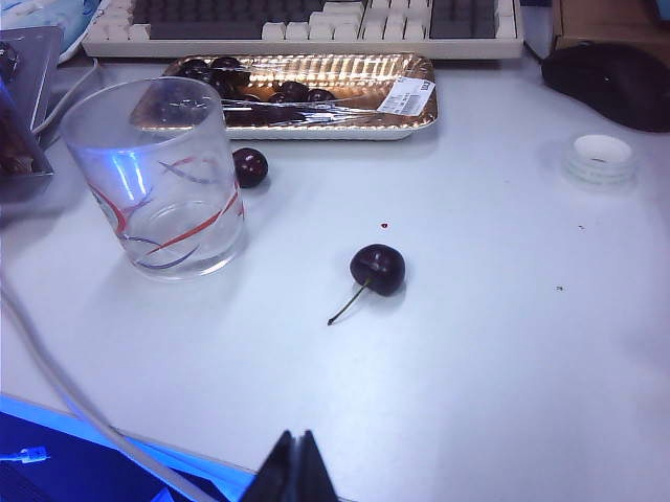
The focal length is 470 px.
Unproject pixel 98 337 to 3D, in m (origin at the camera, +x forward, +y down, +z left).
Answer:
(0.252, 0.046, 0.127)

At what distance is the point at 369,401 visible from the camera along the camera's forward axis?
0.715ft

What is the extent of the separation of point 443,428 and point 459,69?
36.4 cm

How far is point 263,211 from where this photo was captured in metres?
0.322

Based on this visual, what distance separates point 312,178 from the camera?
0.346 m

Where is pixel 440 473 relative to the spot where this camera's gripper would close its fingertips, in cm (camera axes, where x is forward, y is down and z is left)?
(9.8, 5.3, -4.9)

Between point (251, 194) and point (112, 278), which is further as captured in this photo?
point (251, 194)

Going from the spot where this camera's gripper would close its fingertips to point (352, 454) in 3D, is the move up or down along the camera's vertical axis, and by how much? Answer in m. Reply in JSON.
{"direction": "down", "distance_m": 0.049}

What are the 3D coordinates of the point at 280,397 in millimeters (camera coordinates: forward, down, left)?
(221, 69, 28)

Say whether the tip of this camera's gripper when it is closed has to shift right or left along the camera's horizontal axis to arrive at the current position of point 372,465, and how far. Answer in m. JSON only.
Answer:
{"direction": "right", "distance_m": 0.022}

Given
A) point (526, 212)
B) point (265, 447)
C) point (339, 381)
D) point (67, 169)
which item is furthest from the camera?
point (67, 169)

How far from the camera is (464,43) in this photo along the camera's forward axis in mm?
430

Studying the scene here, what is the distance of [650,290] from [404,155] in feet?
0.602

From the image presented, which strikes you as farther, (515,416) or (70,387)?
(70,387)

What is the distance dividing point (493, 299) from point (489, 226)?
6.1cm

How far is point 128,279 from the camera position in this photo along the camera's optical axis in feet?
0.925

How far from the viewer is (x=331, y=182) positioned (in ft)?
1.121

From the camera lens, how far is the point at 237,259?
289 mm

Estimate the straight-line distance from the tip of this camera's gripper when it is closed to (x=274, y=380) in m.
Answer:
0.137

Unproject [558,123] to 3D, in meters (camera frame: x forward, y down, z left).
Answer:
(0.383, -0.101, -0.174)

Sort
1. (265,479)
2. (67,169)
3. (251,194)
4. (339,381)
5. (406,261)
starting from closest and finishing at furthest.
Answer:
(265,479), (339,381), (406,261), (251,194), (67,169)

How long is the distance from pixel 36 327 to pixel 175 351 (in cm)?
8.3

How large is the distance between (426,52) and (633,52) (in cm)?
16.7

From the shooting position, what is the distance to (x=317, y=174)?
35.0 centimetres

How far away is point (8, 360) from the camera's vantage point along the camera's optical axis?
0.244m

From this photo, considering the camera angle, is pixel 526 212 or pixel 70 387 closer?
pixel 70 387

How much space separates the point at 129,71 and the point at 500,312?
44.5 cm
